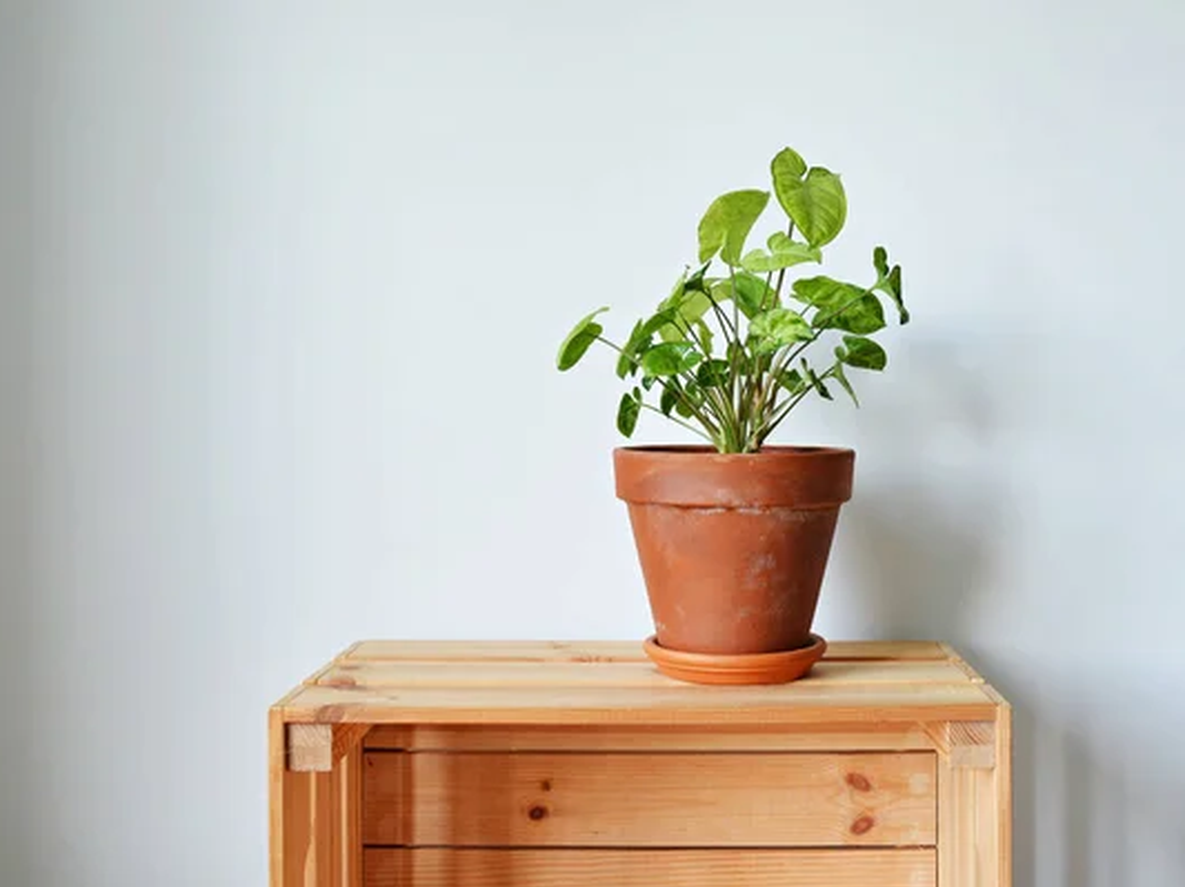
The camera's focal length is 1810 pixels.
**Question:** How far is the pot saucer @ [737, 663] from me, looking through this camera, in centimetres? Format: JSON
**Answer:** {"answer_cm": 116.0}

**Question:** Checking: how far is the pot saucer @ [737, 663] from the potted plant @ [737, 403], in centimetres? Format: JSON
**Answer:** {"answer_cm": 17.3}

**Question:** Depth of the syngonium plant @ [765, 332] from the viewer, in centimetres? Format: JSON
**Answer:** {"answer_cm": 112.9}

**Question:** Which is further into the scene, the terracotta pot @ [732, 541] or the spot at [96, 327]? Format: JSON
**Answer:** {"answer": "spot at [96, 327]"}

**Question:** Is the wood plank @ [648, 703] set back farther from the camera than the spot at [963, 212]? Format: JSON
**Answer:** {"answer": false}

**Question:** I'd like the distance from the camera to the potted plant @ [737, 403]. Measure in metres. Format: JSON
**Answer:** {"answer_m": 1.200}

